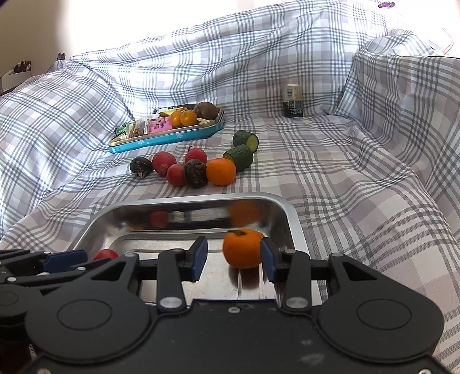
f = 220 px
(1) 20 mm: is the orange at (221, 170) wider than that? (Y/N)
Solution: Y
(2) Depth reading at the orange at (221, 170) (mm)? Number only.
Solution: 277
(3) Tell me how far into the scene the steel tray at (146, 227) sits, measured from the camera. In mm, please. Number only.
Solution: 252
